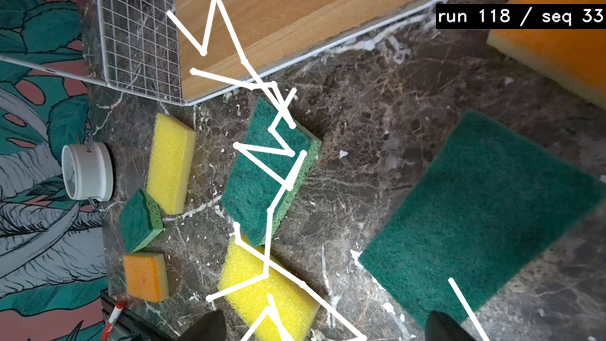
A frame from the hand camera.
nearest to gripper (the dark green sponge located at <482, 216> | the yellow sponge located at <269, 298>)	The dark green sponge.
